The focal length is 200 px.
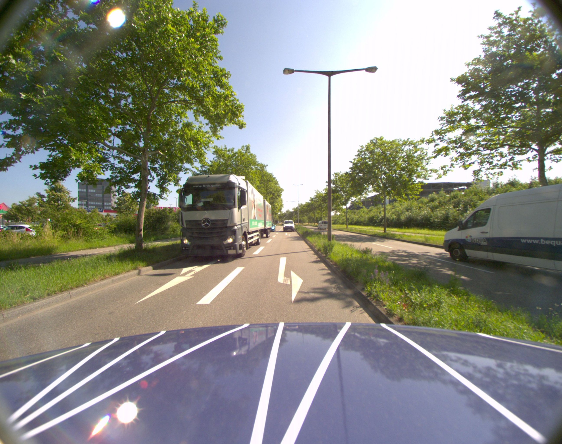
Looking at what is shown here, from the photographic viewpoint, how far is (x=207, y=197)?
9.87m

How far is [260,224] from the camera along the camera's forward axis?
14.4 meters

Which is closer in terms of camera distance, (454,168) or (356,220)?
(454,168)

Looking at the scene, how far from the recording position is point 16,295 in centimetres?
407

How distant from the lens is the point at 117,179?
34.7 ft

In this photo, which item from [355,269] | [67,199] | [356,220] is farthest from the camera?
[356,220]

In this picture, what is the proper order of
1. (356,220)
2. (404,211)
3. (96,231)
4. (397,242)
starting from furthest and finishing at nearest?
(356,220), (404,211), (397,242), (96,231)

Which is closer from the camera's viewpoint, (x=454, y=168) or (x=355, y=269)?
(x=355, y=269)

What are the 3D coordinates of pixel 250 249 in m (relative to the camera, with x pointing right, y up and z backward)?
(-1.97, -1.59, -12.38)

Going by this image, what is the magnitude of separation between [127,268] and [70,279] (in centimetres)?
147

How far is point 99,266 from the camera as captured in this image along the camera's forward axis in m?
5.80

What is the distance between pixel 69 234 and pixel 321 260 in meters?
16.4

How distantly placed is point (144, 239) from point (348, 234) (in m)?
23.3

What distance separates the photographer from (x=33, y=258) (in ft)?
32.1

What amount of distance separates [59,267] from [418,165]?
26.9m

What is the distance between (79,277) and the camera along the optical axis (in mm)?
5257

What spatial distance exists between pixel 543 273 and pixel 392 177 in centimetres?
1820

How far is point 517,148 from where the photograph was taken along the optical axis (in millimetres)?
9622

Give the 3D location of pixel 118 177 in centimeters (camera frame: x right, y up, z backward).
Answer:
(-921, 264, -1110)

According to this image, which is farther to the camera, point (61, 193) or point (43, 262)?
point (61, 193)

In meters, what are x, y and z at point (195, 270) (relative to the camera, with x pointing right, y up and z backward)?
(-3.18, -1.69, -7.20)

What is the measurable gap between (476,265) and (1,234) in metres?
26.2

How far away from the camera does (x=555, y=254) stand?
507 cm
